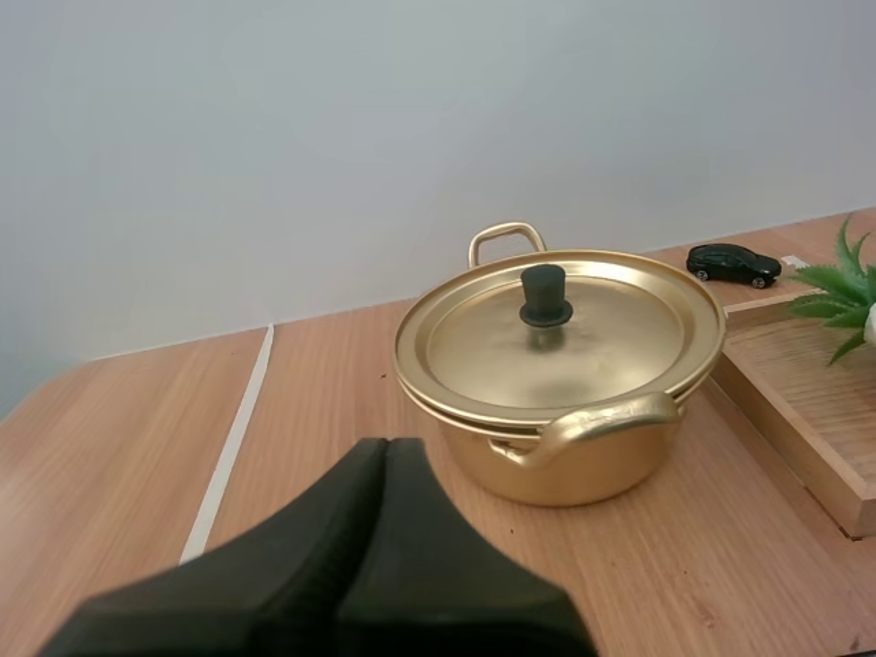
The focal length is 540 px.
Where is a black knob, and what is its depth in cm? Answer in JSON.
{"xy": [546, 294], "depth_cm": 27.1}
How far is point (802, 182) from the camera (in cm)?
47.5
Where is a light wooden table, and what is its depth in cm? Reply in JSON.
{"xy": [123, 438], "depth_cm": 39.0}
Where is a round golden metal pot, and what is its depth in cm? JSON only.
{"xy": [575, 412], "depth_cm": 19.5}
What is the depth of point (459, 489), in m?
0.293
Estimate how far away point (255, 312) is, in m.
0.497
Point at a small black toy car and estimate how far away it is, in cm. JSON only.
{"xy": [737, 262], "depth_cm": 41.4}
